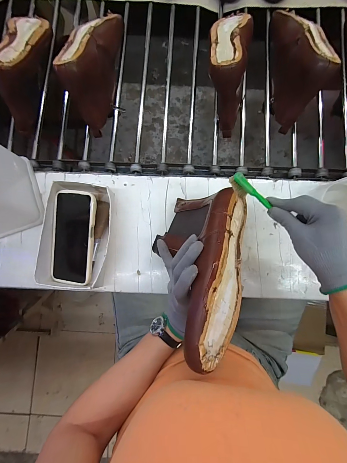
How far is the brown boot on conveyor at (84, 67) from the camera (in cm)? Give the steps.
Edge pixels: (111, 13), (94, 137)
Actual size ≈ 26.2 cm
Apparent size = √((111 − 94)² + (137 − 13)²) = 125 px
Focal length ≈ 220 px
Distance = focal length × actual size / apparent size = 220 × 26.2 / 125 = 46.1 cm
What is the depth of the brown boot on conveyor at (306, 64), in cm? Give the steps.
Edge pixels: (282, 10), (285, 134)
Actual size ≈ 25.8 cm
Apparent size = √((285 − 282)² + (134 − 10)²) = 124 px
Distance = focal length × actual size / apparent size = 220 × 25.8 / 124 = 45.8 cm
